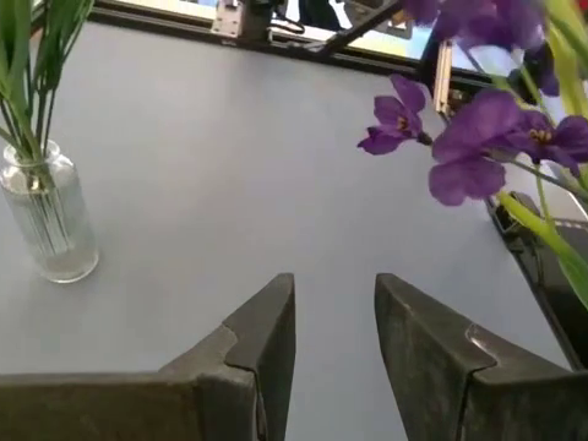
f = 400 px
What's the range from the camera to the surface at (x=282, y=28)? Give it in centimeters.
It's 81.5 cm away.
Figure out whether the surface at (x=27, y=315) or the surface at (x=22, y=107) is nearer the camera.
Should be the surface at (x=22, y=107).
Depth of the surface at (x=50, y=365) from the viewer? Give it in centimeters.
That's 31.2 cm.
what is distance of the surface at (x=301, y=391) to the camera
Give it in centimeters.
Approximately 34.0 cm.
